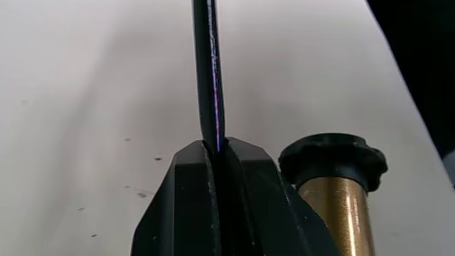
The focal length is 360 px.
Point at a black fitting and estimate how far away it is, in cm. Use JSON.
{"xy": [327, 155], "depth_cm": 13.8}
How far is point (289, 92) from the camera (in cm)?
22.4
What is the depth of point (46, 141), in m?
0.204
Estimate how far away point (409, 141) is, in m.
0.196
